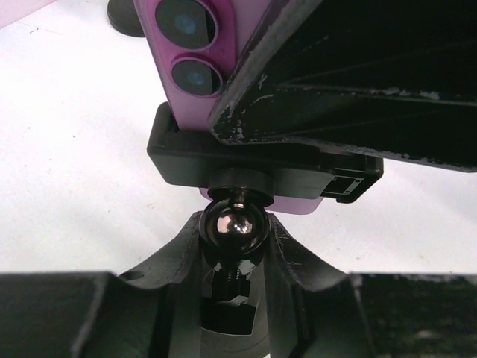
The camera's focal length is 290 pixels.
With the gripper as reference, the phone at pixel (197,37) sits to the left.
